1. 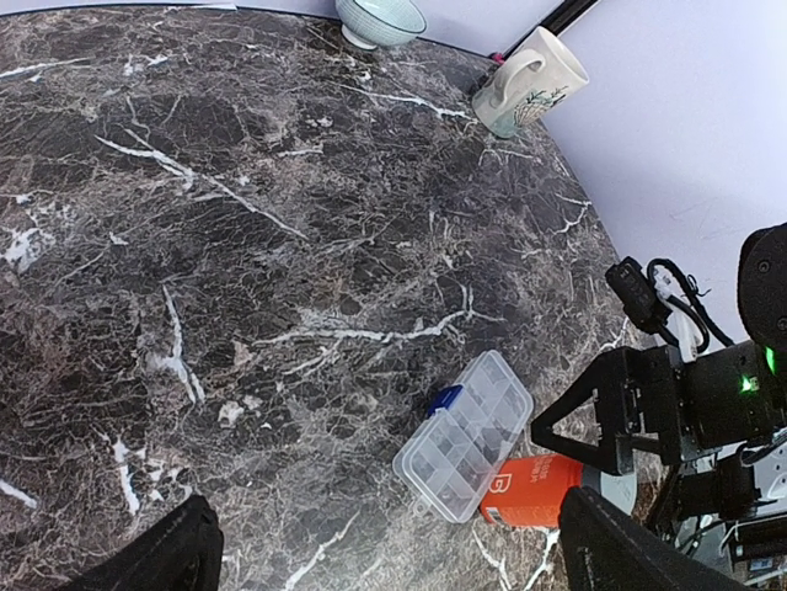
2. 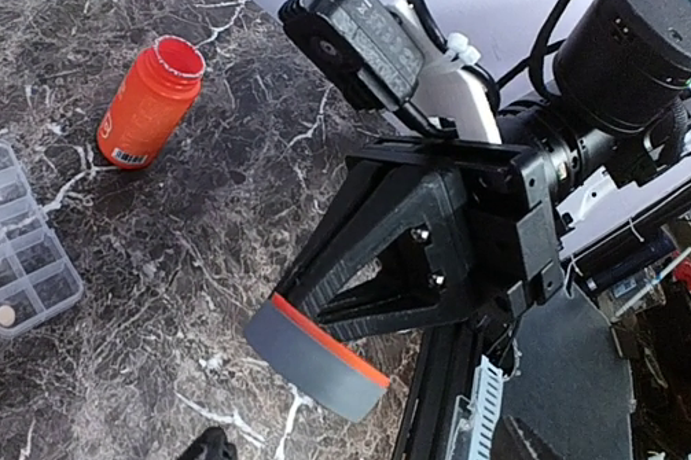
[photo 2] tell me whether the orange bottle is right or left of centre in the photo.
Left
